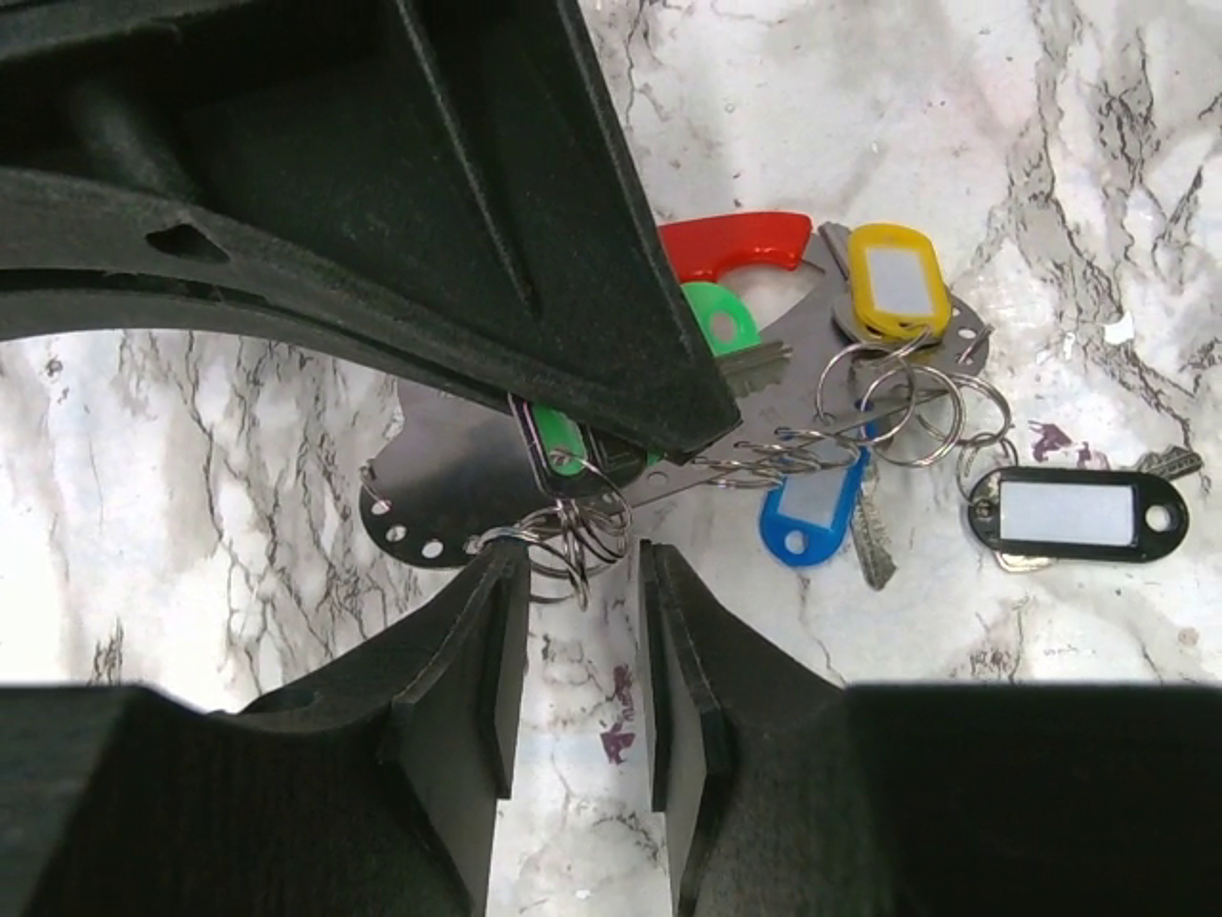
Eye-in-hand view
Which horizontal direction must the blue-tagged key at (808,511) itself travel to be centred in the picture? Left
In image coordinates, must the yellow-tagged key at (902,300) move up or down to reach the blue-tagged key at (808,511)? Down
Robot gripper fingers open to 4 centimeters: is the yellow-tagged key at (902,300) too wide to fit between them? Answer yes or no. No
Horizontally speaking, does the yellow-tagged key at (902,300) need to move left or right to be in the middle of the image? Left
